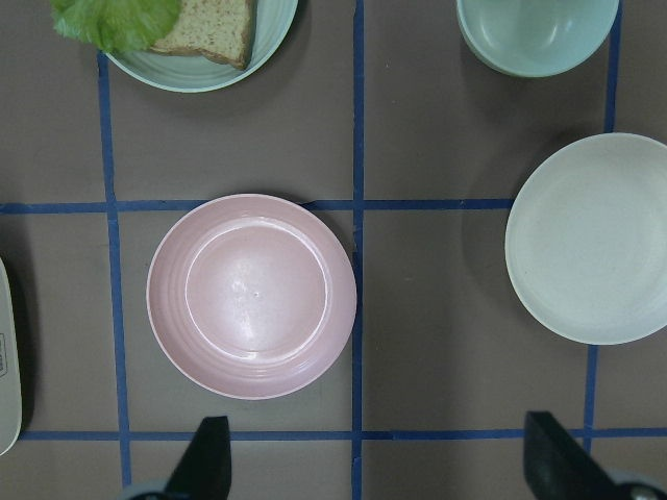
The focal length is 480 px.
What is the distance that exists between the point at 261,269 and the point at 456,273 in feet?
0.649

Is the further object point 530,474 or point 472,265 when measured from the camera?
point 472,265

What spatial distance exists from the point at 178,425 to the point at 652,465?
50.8cm

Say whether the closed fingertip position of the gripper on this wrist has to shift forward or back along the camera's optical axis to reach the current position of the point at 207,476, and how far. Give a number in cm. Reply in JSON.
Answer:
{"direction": "back", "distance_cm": 3.7}

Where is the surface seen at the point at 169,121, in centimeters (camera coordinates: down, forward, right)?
(-12.7, 47.0, -16.2)

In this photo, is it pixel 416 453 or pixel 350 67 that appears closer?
pixel 350 67

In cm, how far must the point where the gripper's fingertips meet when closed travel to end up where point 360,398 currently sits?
35.8

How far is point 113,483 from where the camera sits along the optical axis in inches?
20.28

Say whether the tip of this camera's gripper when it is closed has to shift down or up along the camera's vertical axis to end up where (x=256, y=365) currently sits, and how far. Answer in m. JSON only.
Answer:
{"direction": "down", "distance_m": 0.059}

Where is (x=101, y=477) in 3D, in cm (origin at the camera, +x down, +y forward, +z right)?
(24.1, 51.4, -25.0)

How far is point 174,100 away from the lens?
1.533ft

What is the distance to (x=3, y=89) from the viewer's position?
46.5 centimetres

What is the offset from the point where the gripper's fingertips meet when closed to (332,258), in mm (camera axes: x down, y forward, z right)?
(-51, 323, -16)

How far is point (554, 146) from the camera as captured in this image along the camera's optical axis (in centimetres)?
47.4

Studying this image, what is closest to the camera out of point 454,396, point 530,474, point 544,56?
point 530,474

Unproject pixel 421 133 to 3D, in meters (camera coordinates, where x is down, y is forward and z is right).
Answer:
(-0.115, 0.472, 0.083)

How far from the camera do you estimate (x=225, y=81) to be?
44.5cm

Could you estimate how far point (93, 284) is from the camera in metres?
0.490

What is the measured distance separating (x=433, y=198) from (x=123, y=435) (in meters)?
0.406

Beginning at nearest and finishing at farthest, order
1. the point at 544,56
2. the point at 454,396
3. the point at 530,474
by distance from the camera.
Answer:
the point at 530,474, the point at 544,56, the point at 454,396

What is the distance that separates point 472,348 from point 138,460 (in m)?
0.372

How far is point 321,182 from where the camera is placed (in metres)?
0.478

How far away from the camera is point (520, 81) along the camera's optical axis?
46.7 centimetres

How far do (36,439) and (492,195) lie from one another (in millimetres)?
536

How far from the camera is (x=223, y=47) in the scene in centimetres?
43.4

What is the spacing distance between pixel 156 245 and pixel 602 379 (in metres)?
0.479

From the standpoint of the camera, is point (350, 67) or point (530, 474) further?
point (350, 67)
